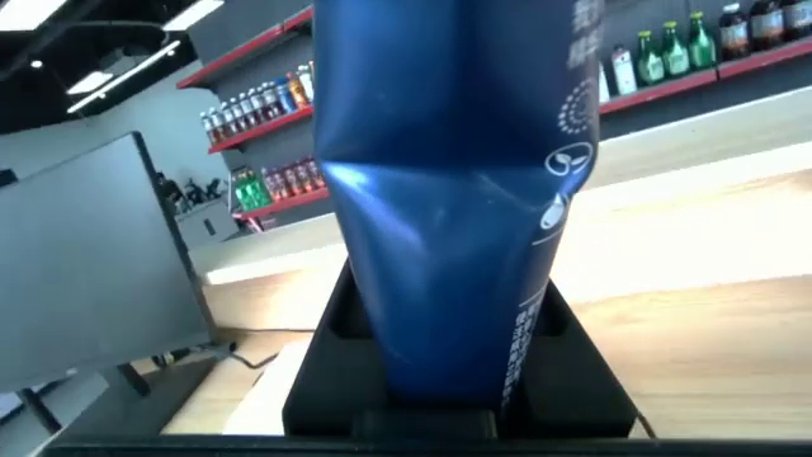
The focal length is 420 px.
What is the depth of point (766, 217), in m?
0.404
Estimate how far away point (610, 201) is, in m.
0.336
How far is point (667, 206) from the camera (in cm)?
42.9
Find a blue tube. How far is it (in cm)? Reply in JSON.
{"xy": [458, 78], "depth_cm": 4.4}
